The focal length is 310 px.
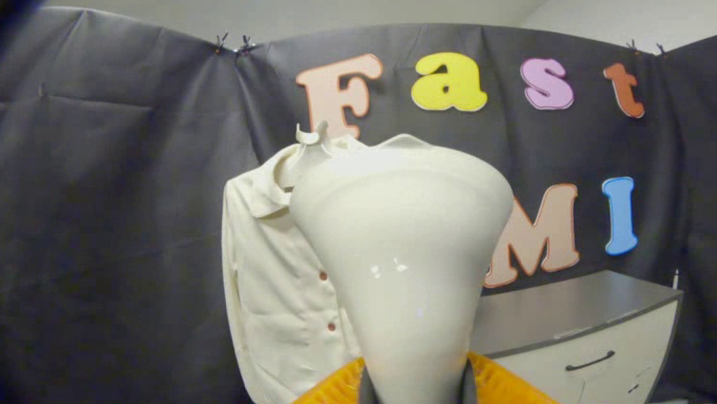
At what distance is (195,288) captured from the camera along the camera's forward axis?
67.6cm

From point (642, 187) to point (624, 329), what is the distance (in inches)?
29.31

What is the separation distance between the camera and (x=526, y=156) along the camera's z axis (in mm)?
854

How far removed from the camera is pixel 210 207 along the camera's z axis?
2.597ft

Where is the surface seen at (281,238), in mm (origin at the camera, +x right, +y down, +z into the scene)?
(-146, 74, 567)

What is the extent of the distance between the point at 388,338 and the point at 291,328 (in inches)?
19.82

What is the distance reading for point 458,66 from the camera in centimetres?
89.6

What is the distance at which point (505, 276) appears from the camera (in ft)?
2.778

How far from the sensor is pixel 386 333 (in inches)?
4.28

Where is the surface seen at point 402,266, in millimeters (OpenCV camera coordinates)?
(16, 28, 114)

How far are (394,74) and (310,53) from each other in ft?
1.043

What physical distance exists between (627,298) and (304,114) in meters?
1.059

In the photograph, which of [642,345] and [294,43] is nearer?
[642,345]

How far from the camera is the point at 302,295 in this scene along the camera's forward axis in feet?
1.797

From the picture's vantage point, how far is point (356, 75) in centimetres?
93.0

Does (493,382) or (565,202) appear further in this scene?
(565,202)

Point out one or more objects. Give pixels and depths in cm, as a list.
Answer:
- garment steamer (405,267): 11.4 cm

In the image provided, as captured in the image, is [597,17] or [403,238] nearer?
[403,238]
